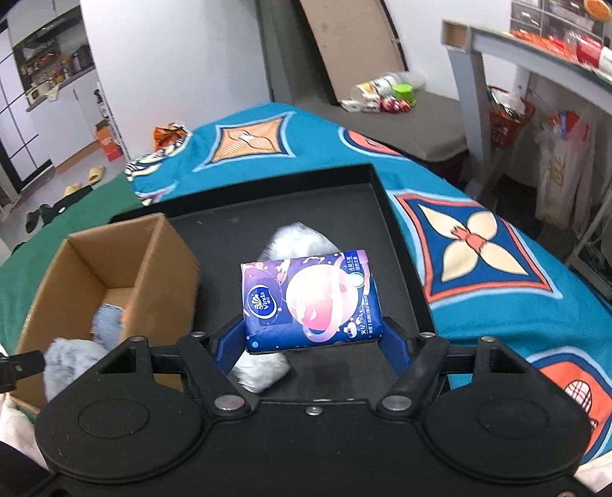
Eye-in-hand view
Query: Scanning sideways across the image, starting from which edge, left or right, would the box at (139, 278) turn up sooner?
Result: Left
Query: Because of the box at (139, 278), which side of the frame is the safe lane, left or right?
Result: Right
